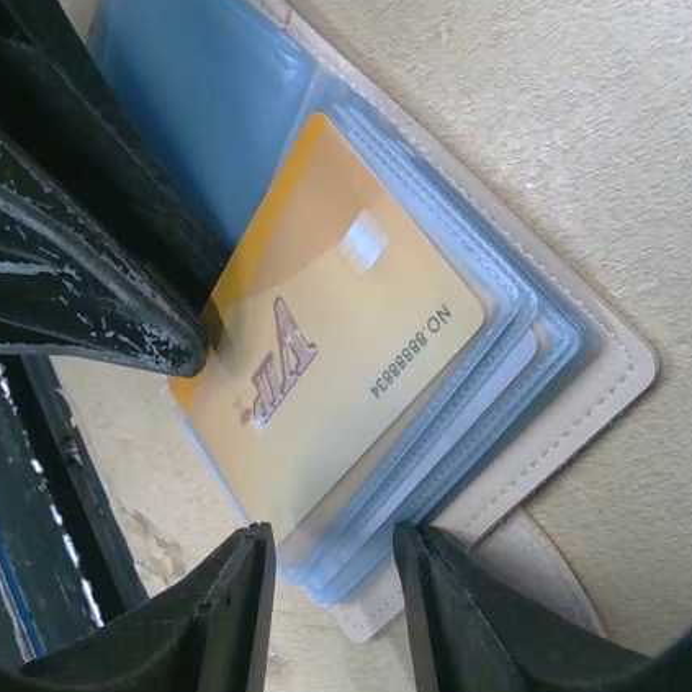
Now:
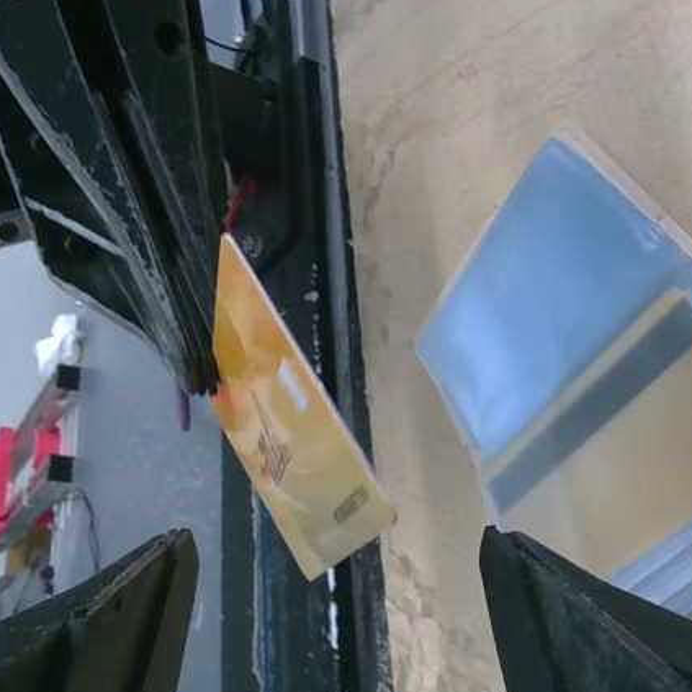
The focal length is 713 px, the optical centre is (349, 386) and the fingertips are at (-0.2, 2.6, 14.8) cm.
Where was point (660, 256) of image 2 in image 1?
[300, 82]
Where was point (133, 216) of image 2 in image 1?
out of view
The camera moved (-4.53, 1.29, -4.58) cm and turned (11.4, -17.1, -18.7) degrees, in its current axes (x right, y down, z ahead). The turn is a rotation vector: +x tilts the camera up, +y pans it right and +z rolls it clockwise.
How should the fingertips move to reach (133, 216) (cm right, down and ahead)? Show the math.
Same point in image 1: out of view, so can't triangulate
Depth ≈ 16.0 cm
Right of the camera = (x − centre x) × depth / focal length = (133 − 349) × 16.0 / 713 = -4.8 cm
Down from the camera = (y − centre y) × depth / focal length = (216 − 386) × 16.0 / 713 = -3.8 cm
From the fingertips = (right, down, depth) − fingertips = (-4.8, -3.8, 16.0) − (-0.2, 2.6, 14.8) = (-4.6, -6.4, 1.2) cm
Between the fingers? no
